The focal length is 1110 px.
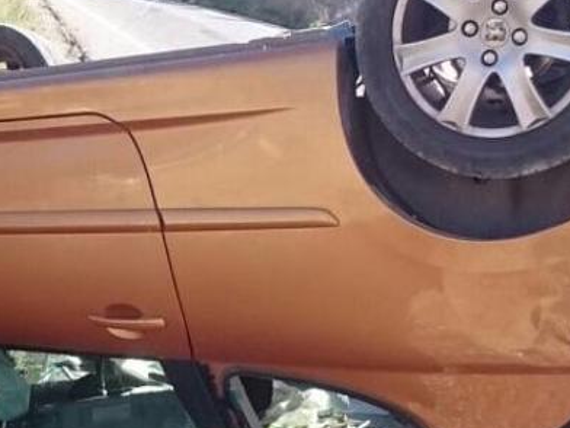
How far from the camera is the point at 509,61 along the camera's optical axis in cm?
265

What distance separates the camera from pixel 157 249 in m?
2.86

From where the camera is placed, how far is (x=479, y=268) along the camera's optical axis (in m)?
2.64

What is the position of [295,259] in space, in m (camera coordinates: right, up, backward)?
(0.03, -0.11, -2.76)

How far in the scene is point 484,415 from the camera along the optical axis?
2.83 meters

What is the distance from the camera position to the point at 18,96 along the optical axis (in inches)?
118

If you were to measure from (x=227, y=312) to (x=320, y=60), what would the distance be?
2.25 feet

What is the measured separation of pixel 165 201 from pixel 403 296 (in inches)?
25.5

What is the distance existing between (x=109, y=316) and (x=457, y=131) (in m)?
1.04

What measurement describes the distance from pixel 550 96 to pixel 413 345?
0.68 meters

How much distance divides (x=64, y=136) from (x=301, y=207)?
0.69 metres

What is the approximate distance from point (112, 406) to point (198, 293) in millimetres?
697

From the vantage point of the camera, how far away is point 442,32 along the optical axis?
9.01ft

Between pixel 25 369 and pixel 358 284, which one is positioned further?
pixel 25 369

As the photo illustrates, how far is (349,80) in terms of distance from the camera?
278cm

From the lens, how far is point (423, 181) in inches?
109

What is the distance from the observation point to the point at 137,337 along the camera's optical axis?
2.97m

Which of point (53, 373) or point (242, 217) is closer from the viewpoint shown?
point (242, 217)

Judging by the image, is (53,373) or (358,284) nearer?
(358,284)

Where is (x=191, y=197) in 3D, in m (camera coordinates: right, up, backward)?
(-0.24, 0.04, -2.81)

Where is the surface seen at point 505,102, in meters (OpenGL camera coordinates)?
(0.52, 0.27, -2.70)
